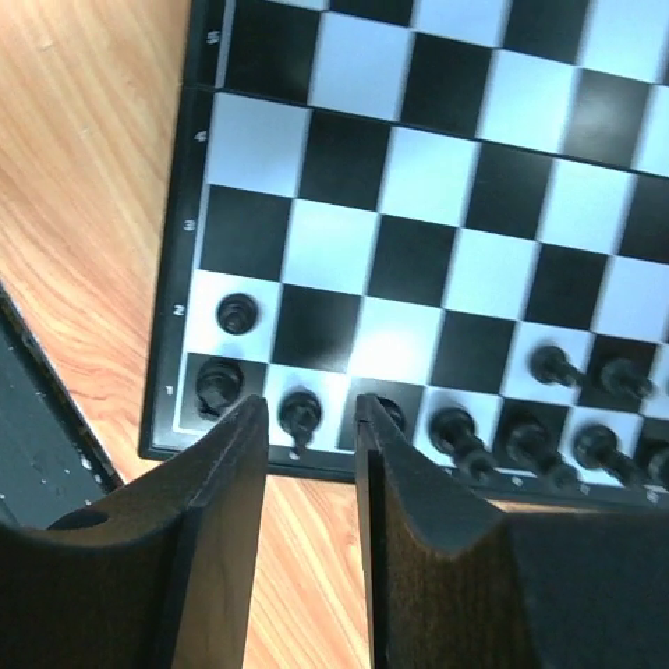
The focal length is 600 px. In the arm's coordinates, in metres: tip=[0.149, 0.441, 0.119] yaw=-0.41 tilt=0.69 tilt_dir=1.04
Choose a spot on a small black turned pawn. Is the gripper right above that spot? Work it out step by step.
Small black turned pawn: pixel (456, 442)
Spot straight below the gripper: (299, 343)
Gap right in the image ~ 0.061 m
Gap up in the image ~ -0.039 m
Image right, in the arm's axes = (cos(yaw), sin(yaw)) = (cos(-0.41), sin(-0.41)) = (0.917, -0.399)
Image up, in the arm's axes = (-sin(yaw), cos(yaw)) = (0.399, 0.917)
Move = gap right * image right + gap up * image up = 0.061 * (0.917, -0.399) + (-0.039) * (0.399, 0.917) = (0.040, -0.060) m
Target = tip + move = (0.149, 0.441) + (0.040, -0.060) = (0.189, 0.381) m
Length of the move = sqrt(0.040**2 + (-0.060)**2) = 0.072 m
Lined up (within 0.02 m)? 0.072 >= 0.02, so no
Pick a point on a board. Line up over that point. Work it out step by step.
Board: pixel (494, 180)
Spot straight below the gripper: (299, 343)
Gap right in the image ~ 0.073 m
Gap up in the image ~ 0.060 m
Image right, in the arm's axes = (cos(yaw), sin(yaw)) = (cos(-0.41), sin(-0.41)) = (0.917, -0.399)
Image up, in the arm's axes = (-sin(yaw), cos(yaw)) = (0.399, 0.917)
Move = gap right * image right + gap up * image up = 0.073 * (0.917, -0.399) + 0.060 * (0.399, 0.917) = (0.091, 0.026) m
Target = tip + move = (0.149, 0.441) + (0.091, 0.026) = (0.240, 0.467) m
Length of the move = sqrt(0.091**2 + 0.026**2) = 0.095 m
Already lined up (within 0.02 m)? 0.095 >= 0.02, so no
